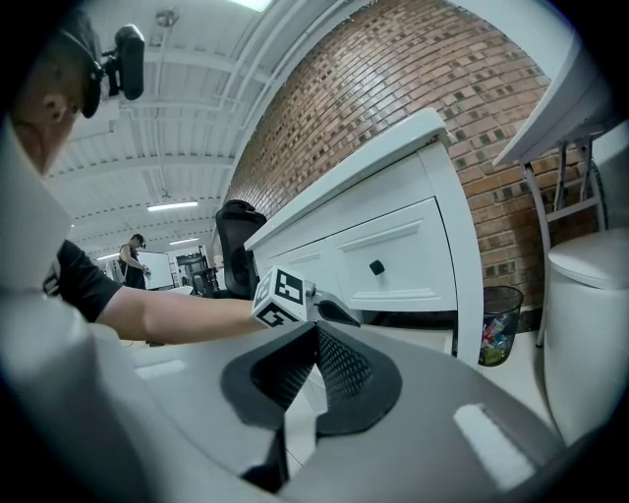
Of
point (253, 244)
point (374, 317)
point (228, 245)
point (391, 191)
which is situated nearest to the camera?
point (391, 191)

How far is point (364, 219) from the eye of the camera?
1.097 feet

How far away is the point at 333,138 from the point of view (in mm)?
860

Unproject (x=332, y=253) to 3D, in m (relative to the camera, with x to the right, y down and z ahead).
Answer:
(0.050, 0.011, 0.426)

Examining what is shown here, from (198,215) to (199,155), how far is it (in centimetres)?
246.7

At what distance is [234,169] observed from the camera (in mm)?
2565

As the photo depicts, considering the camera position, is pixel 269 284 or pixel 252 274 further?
pixel 252 274

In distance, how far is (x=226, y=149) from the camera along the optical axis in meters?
2.376

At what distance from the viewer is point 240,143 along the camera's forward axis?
7.619ft

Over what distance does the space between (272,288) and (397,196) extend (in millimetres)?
287

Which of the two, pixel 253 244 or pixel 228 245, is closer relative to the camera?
pixel 253 244

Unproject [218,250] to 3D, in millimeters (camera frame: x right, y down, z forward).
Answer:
(-3094, -1, 4266)

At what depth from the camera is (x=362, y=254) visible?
1.160 feet

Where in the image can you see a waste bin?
(496, 339)

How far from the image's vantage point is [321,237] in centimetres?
44.8

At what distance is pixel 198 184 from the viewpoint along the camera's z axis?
3056 mm

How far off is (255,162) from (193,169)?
82.88 inches

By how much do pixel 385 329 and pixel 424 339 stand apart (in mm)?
117
